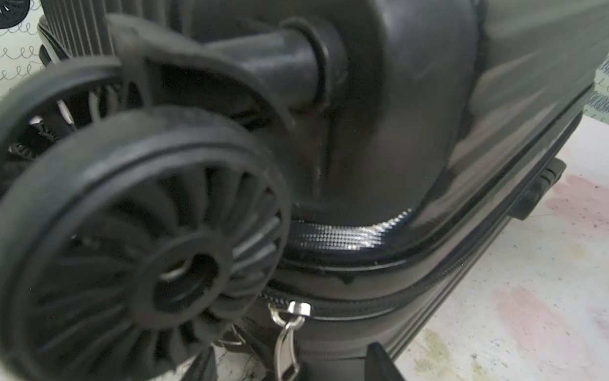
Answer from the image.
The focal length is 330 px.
Q1. Camera distance of the point at (516, 19) in millimetres? Just the number.
A1. 84

Q2. the depth at the point at (537, 31) in millimetres? Just the number.
A2. 95

Q3. Range to the point at (365, 42) in millimetres? Just the number.
A3. 66

